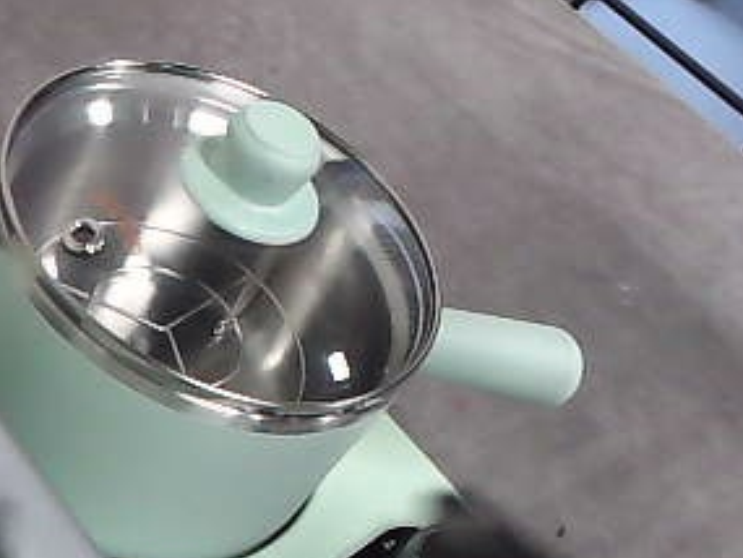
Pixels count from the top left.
**With the gripper opened to 0.7 in, will the lid knob fit between the fingers? Return a boolean.**
False

**What distance separates the lid knob from the camera? Round it. Use a full sentence.**
The lid knob has a depth from the camera of 14 in.

